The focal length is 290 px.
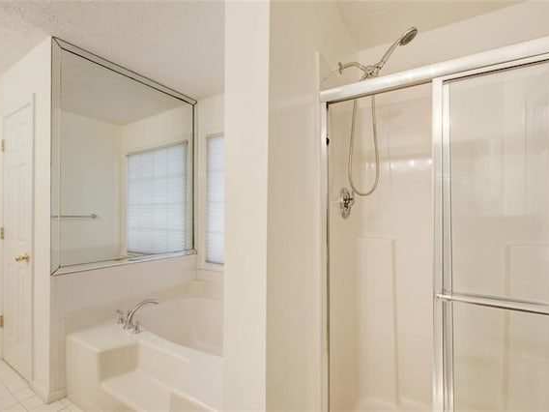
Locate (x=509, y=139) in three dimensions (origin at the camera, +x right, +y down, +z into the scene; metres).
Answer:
(0.93, -0.26, 1.19)

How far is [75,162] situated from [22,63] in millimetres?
957

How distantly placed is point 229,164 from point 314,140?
0.44 meters

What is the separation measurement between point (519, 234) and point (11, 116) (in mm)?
3496

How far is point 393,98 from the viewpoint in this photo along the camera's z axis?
1.93 meters

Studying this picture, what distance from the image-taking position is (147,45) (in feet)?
6.84

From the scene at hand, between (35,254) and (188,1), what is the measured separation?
6.47ft

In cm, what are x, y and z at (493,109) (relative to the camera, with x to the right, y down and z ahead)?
(84, -37, 115)

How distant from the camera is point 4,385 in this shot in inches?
83.1

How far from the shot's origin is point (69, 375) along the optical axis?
197 centimetres

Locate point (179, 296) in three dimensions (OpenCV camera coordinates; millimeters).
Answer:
(-925, 876, 2833)

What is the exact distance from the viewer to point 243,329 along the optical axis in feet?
3.33

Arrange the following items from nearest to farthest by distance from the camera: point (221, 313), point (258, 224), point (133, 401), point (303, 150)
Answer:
point (258, 224), point (303, 150), point (133, 401), point (221, 313)

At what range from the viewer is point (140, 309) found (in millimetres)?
2376

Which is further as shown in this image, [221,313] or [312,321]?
[221,313]

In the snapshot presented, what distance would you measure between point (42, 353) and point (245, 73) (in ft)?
7.56

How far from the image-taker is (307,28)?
126cm

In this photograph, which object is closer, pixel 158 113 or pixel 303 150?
pixel 303 150

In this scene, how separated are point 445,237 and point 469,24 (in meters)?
1.43

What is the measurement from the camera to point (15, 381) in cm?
216

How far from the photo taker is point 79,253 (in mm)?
2140

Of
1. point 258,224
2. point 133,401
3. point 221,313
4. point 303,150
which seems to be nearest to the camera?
point 258,224
